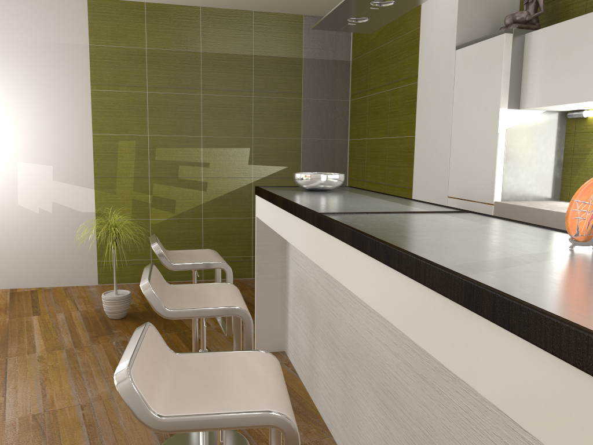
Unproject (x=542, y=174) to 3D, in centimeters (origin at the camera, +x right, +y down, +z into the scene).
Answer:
(151, -30, 315)

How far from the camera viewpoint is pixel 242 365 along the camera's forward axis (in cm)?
150

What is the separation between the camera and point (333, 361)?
2.46 m

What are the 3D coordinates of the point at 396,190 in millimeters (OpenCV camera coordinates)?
(862, -276, 4408)

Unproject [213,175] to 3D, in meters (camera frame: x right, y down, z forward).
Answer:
(-0.86, -0.48, 5.28)

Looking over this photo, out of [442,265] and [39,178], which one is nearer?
[442,265]

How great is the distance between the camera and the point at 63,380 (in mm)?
3030

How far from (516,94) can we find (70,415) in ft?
9.98

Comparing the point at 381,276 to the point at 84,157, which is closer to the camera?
the point at 381,276

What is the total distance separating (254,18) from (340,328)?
3846mm

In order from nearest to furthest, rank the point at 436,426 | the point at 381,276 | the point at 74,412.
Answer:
1. the point at 381,276
2. the point at 436,426
3. the point at 74,412

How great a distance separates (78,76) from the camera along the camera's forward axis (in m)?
4.86

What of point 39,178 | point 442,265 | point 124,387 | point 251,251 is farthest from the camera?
point 251,251

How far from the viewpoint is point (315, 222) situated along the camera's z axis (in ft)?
6.40

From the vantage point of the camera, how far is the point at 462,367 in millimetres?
976

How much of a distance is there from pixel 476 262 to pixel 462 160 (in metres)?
2.45

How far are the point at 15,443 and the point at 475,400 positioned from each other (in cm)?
214

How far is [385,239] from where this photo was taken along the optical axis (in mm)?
1400

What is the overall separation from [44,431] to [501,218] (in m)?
2.30

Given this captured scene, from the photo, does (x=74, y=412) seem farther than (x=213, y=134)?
No

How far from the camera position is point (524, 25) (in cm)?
315

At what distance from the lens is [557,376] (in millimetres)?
733

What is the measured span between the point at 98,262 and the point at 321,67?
3.03 metres
